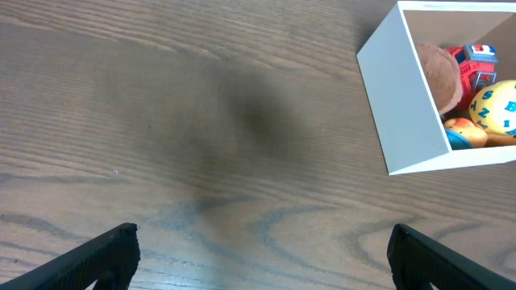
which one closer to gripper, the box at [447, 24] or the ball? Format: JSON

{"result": "ball"}

